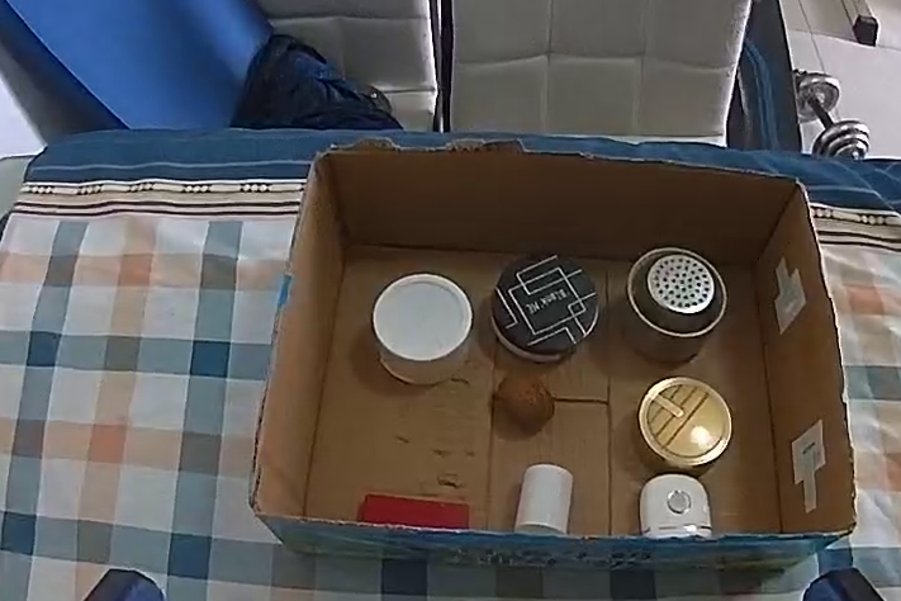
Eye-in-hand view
Operator: If this photo were printed on thin paper and viewed from the back against a light, which side would the gold lidded tin seen at (x=684, y=422) be on, left or right?
Robot: left
Operator: Sweeping your eyes across from the left edge, would the button seen at (x=678, y=509) be seen after or before the midpoint?
Robot: after
